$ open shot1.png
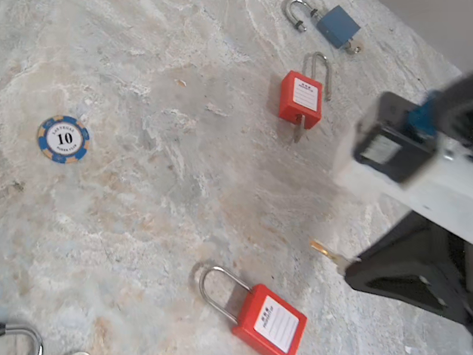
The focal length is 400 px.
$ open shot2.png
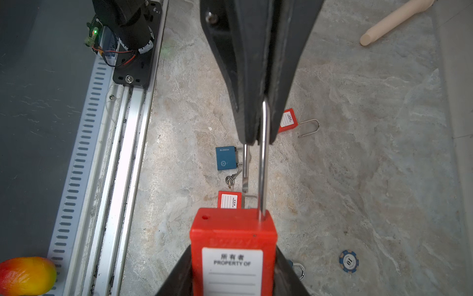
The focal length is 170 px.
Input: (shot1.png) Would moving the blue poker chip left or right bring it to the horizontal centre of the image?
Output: Right
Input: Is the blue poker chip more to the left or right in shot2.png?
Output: Right
